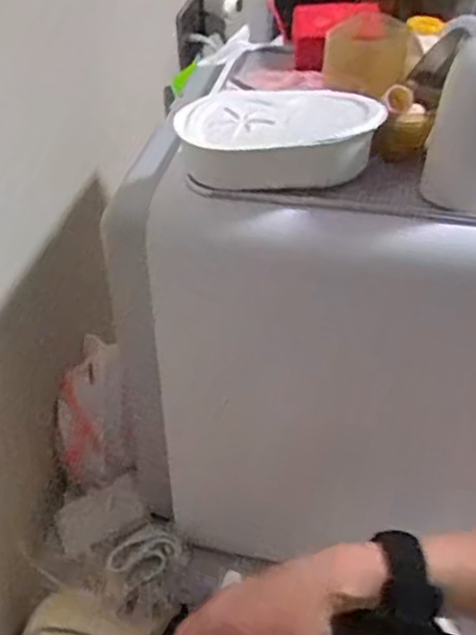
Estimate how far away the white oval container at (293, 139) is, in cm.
49.1
